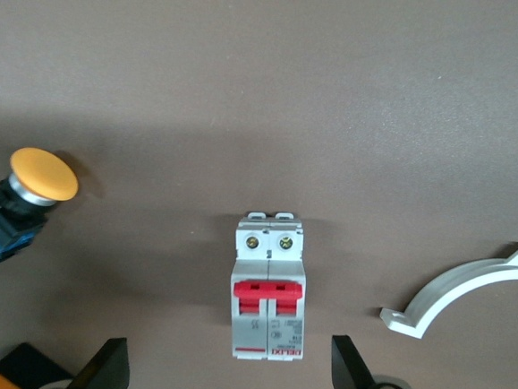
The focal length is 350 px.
Input: Locate the circuit breaker and estimate the distance from the camera (cm).
Output: (x=268, y=286), 16.4 cm
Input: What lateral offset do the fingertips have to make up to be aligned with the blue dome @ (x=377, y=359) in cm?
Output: not found
